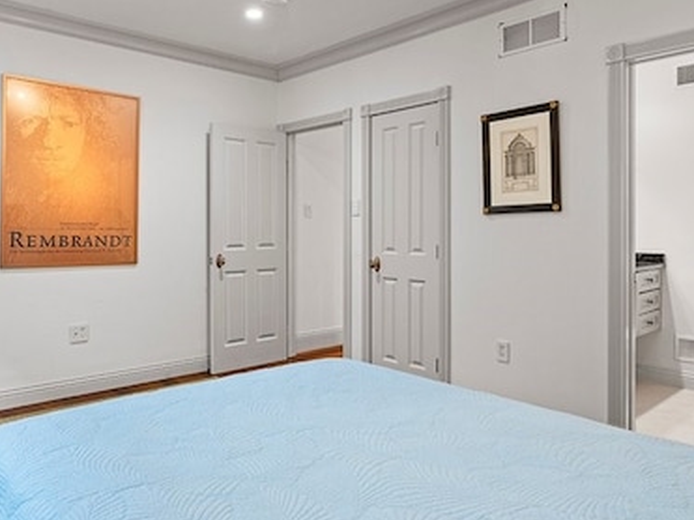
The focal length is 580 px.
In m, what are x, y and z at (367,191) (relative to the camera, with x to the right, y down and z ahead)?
(0.14, -0.52, 4.35)

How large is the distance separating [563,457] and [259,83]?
4194 mm

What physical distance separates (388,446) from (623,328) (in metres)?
2.04

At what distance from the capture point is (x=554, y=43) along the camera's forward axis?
3.29m

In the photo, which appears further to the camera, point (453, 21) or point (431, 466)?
point (453, 21)

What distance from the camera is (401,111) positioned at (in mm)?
4099

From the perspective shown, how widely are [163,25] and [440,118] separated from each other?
2020mm

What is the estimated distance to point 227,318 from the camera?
4.69 meters

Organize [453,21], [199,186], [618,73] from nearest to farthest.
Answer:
[618,73], [453,21], [199,186]

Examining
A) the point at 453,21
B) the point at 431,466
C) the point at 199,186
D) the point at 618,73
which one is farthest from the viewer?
the point at 199,186

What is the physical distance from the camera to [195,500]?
1186 mm

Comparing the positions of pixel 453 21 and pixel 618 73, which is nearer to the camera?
pixel 618 73

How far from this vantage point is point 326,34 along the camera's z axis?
4.17 meters

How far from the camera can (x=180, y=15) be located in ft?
12.1

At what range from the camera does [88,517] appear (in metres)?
1.11

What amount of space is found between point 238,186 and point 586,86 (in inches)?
105

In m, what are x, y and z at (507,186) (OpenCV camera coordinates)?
(0.95, -0.45, 3.55)

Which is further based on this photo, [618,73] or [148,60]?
[148,60]

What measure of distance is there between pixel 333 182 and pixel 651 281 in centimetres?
277

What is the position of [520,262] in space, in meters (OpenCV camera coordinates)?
(1.00, 0.01, 3.51)

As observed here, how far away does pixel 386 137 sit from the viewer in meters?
4.22

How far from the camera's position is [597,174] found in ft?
10.4

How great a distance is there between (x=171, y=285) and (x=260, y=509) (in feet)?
11.3
